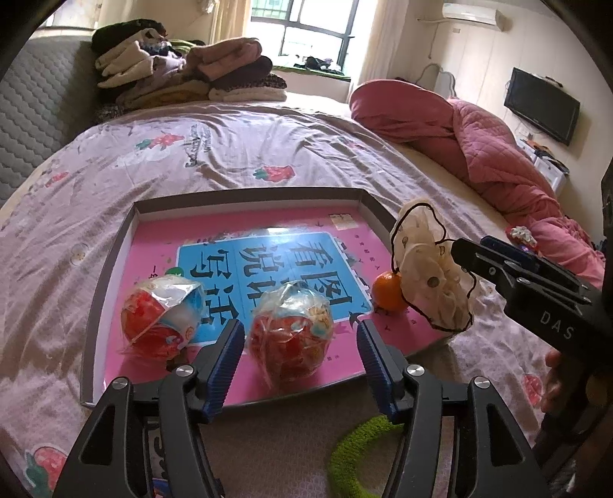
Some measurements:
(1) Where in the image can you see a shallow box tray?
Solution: (x=115, y=253)
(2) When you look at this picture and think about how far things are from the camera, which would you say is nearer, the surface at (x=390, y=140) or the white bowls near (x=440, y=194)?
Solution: I can't see the white bowls here.
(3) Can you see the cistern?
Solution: no
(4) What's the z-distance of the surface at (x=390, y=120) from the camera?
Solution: about 663 mm
